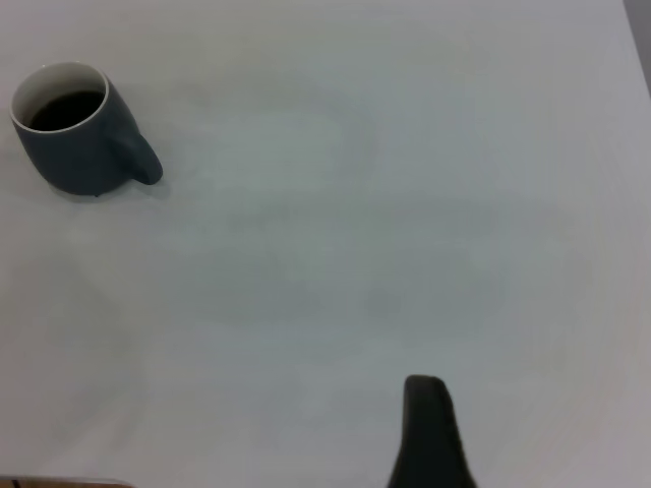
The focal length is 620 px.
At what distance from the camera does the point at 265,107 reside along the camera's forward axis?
2.033 feet

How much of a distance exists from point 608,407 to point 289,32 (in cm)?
47.9

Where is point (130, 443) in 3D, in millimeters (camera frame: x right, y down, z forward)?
(-139, 144, 459)

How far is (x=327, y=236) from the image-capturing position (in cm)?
54.8

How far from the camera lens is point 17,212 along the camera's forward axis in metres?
0.56

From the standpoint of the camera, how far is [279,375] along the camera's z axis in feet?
1.59

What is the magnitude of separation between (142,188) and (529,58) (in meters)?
0.42

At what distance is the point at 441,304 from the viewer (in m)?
0.52

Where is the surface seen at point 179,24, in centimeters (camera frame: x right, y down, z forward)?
(-15.2, -24.3, 67.5)

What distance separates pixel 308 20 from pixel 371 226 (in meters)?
0.27

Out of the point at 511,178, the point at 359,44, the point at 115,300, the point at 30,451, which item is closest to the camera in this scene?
the point at 30,451

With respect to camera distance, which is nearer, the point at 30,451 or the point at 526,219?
the point at 30,451

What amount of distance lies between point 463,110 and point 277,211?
0.22 m

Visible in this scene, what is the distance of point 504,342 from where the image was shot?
501 millimetres

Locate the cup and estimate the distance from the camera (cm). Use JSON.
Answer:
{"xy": [76, 132], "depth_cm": 49.4}

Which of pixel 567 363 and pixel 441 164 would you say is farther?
pixel 441 164

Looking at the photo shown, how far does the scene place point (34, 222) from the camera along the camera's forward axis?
552 mm

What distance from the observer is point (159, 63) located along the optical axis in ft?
2.12
